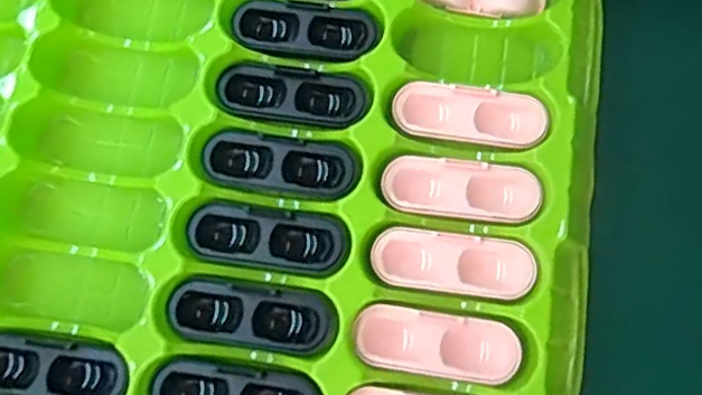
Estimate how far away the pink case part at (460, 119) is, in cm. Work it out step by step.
Edge pixels: (392, 104), (549, 125)
True size ≈ 6.9 cm
Apparent size = √((549 - 392)² + (125 - 104)²) = 158 px
Focal length ≈ 670 px
Distance = focal length × true size / apparent size = 670 × 6.9 / 158 = 29.3 cm
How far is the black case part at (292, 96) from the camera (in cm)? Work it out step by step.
Edge pixels: (216, 86), (368, 105)
True size ≈ 6.8 cm
Apparent size = √((368 - 216)² + (105 - 86)²) = 153 px
Distance = focal length × true size / apparent size = 670 × 6.8 / 153 = 29.8 cm
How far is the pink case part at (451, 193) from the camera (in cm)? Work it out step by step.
Edge pixels: (381, 180), (543, 198)
True size ≈ 6.8 cm
Apparent size = √((543 - 381)² + (198 - 180)²) = 163 px
Distance = focal length × true size / apparent size = 670 × 6.8 / 163 = 28.0 cm
